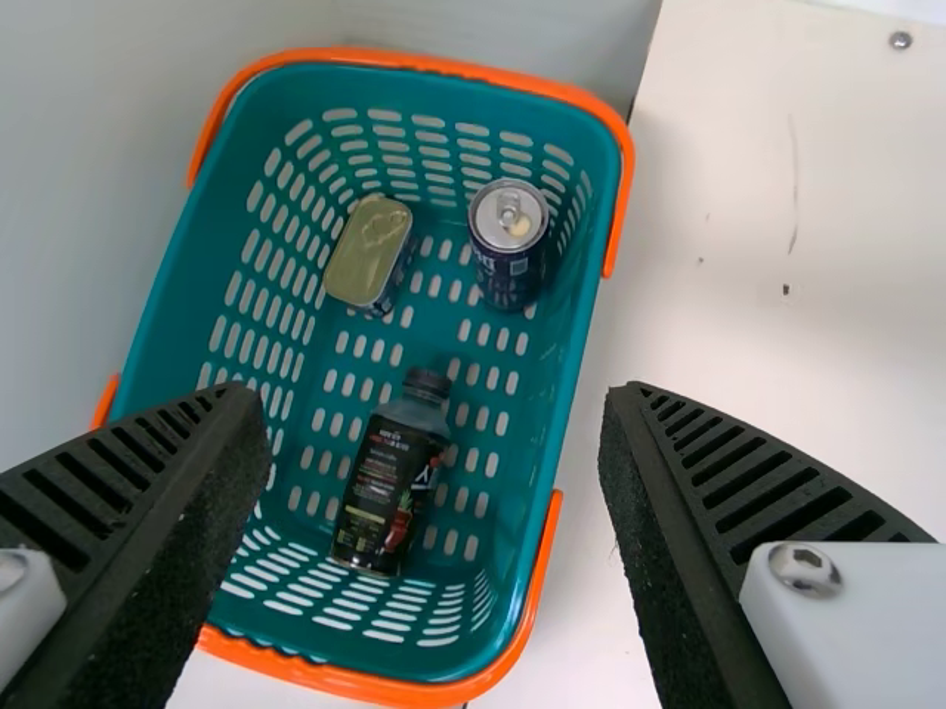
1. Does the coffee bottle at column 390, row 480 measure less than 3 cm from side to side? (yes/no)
no
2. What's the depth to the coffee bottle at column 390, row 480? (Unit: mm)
441 mm
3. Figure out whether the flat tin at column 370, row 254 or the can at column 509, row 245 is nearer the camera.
the can
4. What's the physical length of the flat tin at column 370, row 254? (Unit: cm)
10.1 cm
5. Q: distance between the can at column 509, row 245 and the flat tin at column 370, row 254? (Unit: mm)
164 mm
